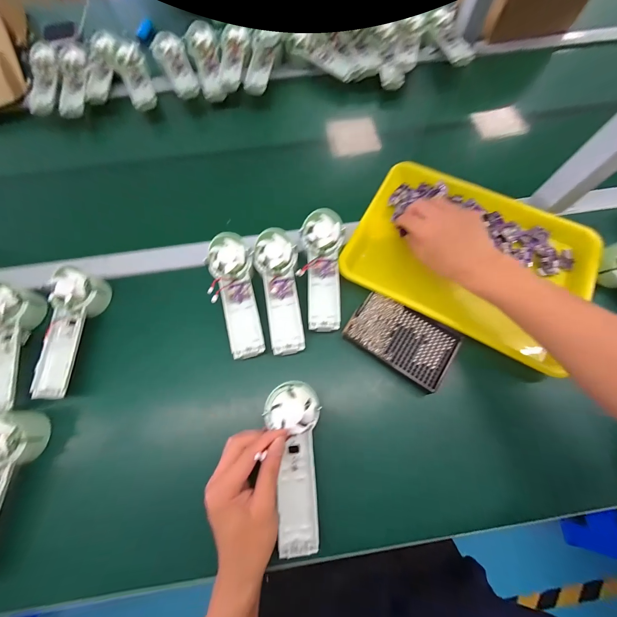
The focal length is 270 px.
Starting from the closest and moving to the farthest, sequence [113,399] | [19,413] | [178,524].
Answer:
[19,413], [113,399], [178,524]

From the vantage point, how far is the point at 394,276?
0.432m

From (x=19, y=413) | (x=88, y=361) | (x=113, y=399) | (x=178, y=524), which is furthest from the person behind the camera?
(x=178, y=524)

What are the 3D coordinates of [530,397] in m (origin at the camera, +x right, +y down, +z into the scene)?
(0.298, 0.119, 0.363)

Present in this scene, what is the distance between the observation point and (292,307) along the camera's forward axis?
1.237 feet

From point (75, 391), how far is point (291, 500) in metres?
0.332

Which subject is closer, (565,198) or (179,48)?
(565,198)

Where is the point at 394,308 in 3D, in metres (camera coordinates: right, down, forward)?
(0.123, 0.000, 0.386)

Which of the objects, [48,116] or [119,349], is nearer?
[119,349]

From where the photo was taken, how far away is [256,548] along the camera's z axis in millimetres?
254

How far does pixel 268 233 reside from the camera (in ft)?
1.277

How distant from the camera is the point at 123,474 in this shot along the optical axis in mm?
438

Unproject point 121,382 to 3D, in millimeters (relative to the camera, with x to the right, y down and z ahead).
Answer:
(-302, 119, 438)

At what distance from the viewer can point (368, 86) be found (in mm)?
576

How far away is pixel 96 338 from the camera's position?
15.58 inches

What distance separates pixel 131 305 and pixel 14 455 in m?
0.223

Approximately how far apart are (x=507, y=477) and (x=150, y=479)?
1.804 ft

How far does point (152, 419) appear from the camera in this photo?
482mm

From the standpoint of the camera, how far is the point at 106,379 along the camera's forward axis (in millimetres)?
414

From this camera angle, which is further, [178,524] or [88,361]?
[178,524]

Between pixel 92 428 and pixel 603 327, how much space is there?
2.069ft

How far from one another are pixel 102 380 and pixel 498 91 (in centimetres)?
101.6

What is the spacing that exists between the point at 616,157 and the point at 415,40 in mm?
455
